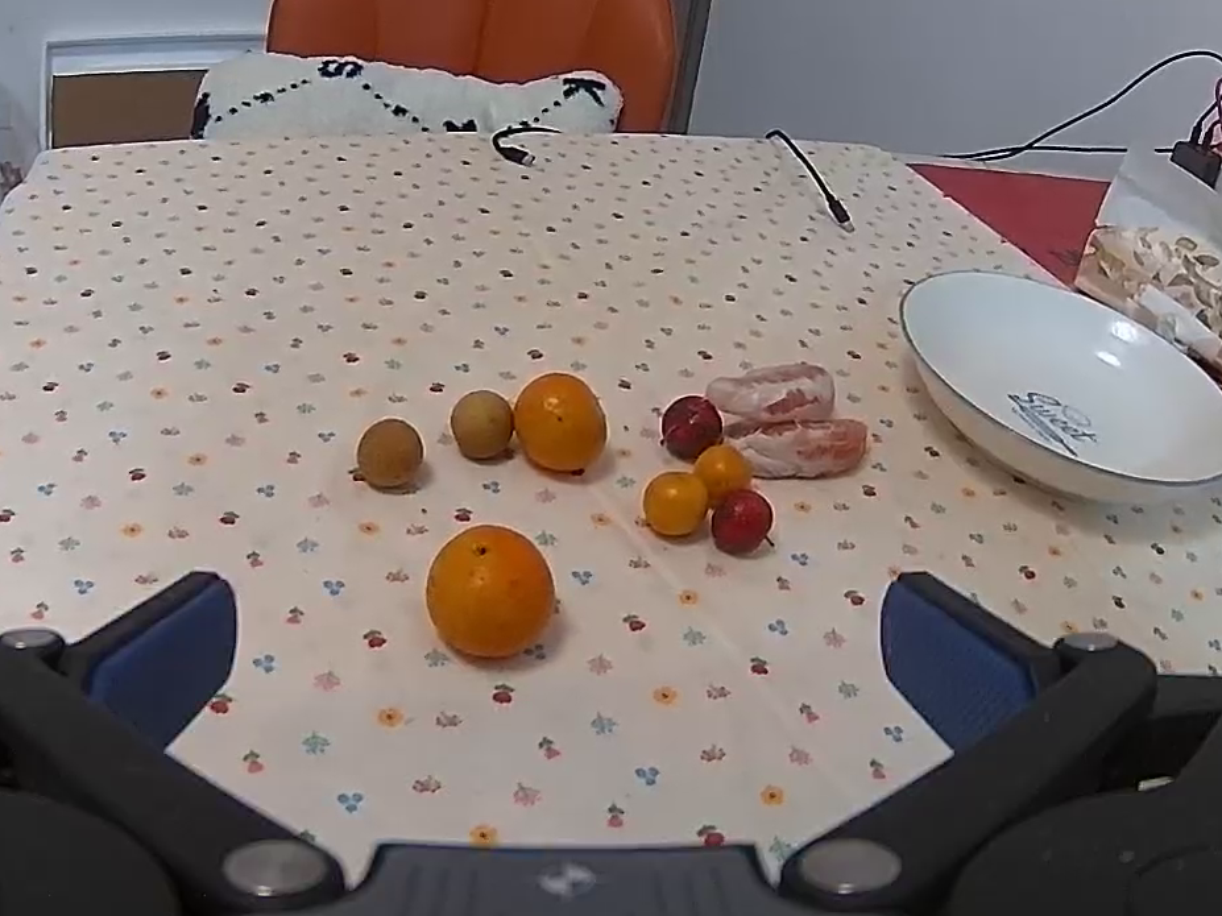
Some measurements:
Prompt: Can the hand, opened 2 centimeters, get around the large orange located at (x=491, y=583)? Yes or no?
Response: No.

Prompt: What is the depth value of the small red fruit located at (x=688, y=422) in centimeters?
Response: The distance from the camera to the small red fruit located at (x=688, y=422) is 41.3 centimeters.

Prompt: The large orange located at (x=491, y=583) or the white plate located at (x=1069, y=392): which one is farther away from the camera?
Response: For the large orange located at (x=491, y=583) versus the white plate located at (x=1069, y=392), the deeper object is the white plate.

